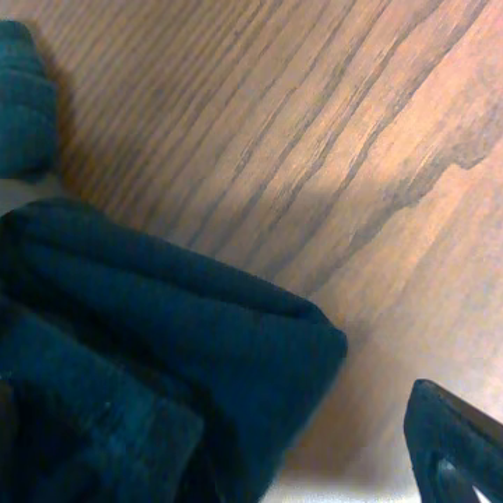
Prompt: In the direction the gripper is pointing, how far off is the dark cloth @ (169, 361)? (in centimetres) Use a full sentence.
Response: The remaining forward travel before the fingers are even with the dark cloth @ (169, 361) is 1.4 centimetres.

